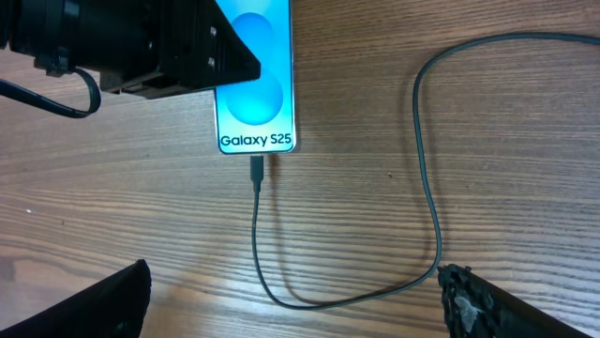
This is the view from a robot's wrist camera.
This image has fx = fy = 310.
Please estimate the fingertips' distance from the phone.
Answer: ~201 millimeters
